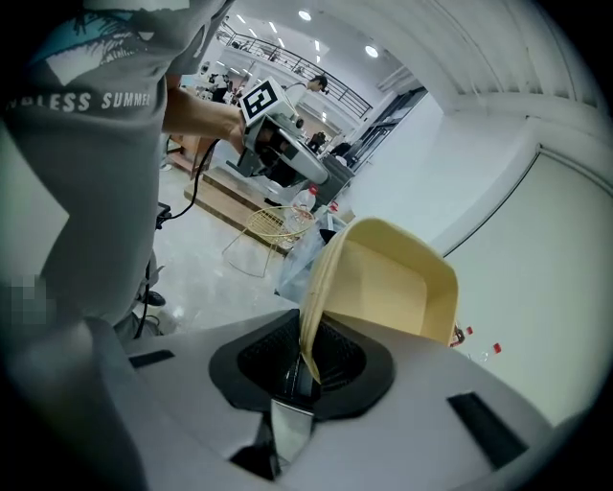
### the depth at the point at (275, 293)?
The range from the camera to the point at (275, 293) is 52.1 inches.

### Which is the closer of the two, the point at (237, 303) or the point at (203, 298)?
For the point at (237, 303) versus the point at (203, 298), closer to the camera is the point at (203, 298).

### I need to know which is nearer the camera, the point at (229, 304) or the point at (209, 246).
Checking the point at (229, 304) against the point at (209, 246), the one with less depth is the point at (229, 304).

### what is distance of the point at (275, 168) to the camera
In camera coordinates, the point at (275, 168) has a depth of 9.6 inches.

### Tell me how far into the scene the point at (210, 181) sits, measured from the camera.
In this image, the depth of the point at (210, 181) is roughly 59.3 inches.

